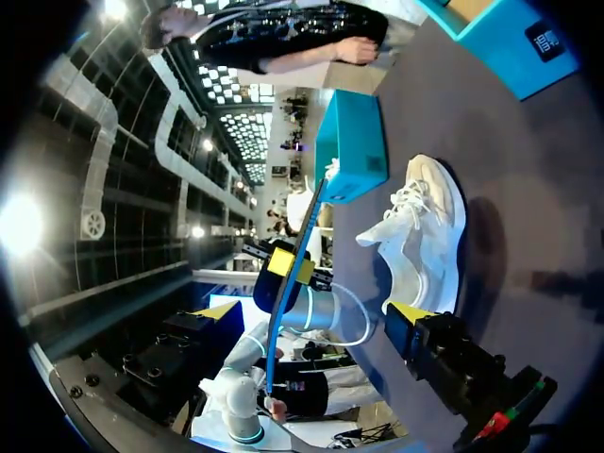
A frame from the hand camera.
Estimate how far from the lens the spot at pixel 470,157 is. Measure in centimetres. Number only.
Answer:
22.8
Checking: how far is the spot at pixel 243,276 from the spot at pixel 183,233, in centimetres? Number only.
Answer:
256.9
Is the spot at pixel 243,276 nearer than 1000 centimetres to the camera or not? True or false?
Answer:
True.
